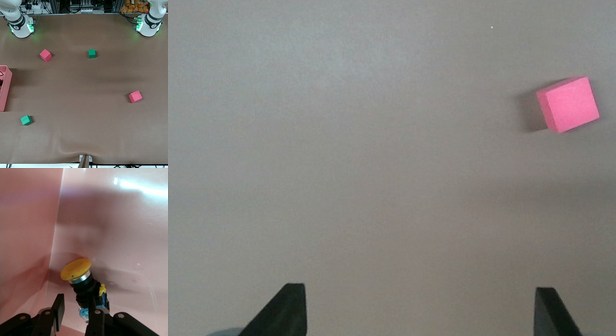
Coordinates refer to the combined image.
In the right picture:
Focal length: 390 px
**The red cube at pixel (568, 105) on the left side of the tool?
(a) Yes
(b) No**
(b)

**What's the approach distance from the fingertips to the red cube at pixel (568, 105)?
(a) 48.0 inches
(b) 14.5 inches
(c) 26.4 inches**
(b)

